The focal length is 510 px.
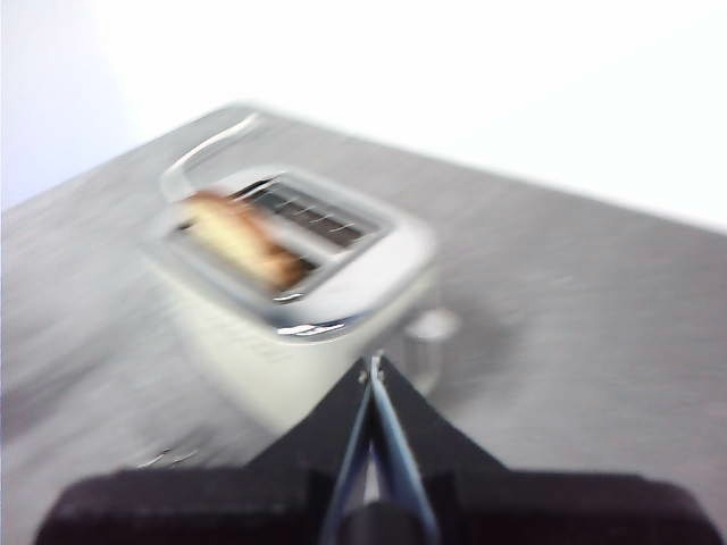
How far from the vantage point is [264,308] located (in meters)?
0.364

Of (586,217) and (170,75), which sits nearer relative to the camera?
(586,217)

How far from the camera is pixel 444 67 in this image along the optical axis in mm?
772

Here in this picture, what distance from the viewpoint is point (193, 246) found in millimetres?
431

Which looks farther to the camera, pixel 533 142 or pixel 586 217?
pixel 533 142

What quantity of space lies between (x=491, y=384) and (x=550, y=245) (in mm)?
236

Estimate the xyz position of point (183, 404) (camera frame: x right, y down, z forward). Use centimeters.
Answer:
(-19.4, 13.8, 52.8)

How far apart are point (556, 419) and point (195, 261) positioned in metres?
0.347

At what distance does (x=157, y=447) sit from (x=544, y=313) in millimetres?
423

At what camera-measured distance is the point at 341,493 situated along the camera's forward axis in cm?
8.1

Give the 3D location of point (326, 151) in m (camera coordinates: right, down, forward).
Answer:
(-0.083, -0.216, 0.925)

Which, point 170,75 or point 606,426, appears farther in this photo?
point 170,75

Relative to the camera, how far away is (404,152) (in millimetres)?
891

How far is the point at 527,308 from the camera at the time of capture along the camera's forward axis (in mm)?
581

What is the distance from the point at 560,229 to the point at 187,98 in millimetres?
807

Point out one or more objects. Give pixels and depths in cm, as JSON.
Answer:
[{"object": "toaster", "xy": [290, 295], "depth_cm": 37.1}, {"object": "bread", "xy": [244, 237], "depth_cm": 39.0}]

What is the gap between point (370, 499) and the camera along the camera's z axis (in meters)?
0.406

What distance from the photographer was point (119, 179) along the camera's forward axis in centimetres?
91.7
